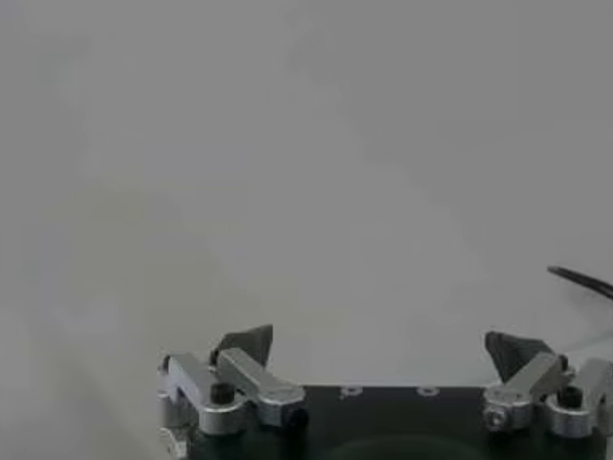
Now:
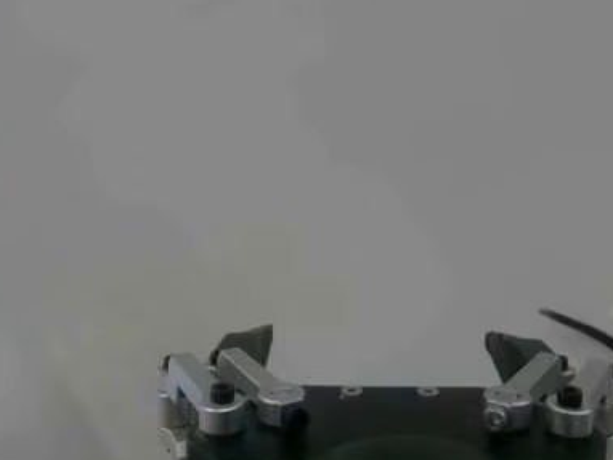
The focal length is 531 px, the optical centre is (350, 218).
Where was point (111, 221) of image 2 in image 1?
[116, 199]
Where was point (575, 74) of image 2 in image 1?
[576, 28]
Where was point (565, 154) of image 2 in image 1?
[569, 110]
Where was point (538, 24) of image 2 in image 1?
out of view
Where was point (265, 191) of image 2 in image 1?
[269, 161]
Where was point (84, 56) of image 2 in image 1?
[78, 33]
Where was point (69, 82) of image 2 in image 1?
[65, 60]
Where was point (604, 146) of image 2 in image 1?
[607, 100]
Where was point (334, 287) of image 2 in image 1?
[342, 255]
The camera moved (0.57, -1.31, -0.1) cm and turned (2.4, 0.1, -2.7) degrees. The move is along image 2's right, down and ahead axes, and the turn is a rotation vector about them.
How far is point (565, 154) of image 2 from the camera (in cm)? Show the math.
Same point in image 1: (569, 110)
Lens distortion: small
Without the rotation = (569, 110) rotated by (-2.4, -0.1, 2.7) degrees = (571, 143)
Shift in y = 143 - 154 = -11 px
Pixels from centre = 143 - 218 = -75 px
Depth = (focal length * move down - pixels from centre * move ahead) / shift = (531 * (-1.31) - (-75) * (-0.1)) / (-11) = (-695.61 - 7.5) / (-11) = -703.11 / (-11) = 63.9 cm
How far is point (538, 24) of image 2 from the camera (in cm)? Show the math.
Same point in image 1: out of view, so can't triangulate
Depth by eye ≈ 61.6 cm
